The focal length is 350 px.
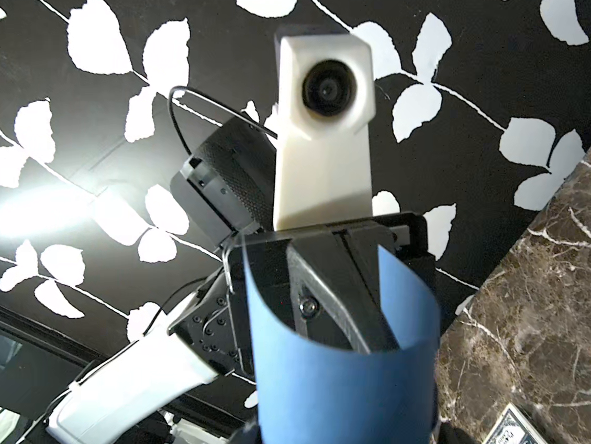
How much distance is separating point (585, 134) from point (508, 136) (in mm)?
126

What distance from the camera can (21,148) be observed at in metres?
0.655

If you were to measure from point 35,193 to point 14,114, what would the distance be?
0.120m

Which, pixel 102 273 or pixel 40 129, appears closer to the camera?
pixel 40 129

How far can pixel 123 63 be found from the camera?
0.592 m

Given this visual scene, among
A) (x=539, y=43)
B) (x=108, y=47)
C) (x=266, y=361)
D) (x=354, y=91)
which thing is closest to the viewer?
(x=266, y=361)

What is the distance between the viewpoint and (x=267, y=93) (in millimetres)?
574

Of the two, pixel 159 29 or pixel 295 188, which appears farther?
pixel 159 29

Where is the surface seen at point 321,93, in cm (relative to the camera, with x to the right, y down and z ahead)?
(1.1, -4.4, 13.3)

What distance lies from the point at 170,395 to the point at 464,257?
0.523 m

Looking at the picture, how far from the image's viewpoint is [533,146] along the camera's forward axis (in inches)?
21.09

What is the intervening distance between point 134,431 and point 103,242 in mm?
422

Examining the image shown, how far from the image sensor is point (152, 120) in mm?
613

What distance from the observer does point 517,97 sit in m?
0.520

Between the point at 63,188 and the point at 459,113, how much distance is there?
67.4 cm

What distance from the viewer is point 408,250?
0.571ft

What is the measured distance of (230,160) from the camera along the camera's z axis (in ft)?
0.739

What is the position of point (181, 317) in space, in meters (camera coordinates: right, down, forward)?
(-0.080, 0.066, 0.268)

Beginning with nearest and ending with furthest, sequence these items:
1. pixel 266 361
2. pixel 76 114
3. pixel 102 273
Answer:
1. pixel 266 361
2. pixel 76 114
3. pixel 102 273

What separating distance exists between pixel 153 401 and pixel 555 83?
2.136 feet

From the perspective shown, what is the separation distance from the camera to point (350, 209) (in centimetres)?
15.9

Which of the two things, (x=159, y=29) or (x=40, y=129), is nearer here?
(x=159, y=29)

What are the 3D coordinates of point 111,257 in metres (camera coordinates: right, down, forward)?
(-0.329, 0.064, 0.697)
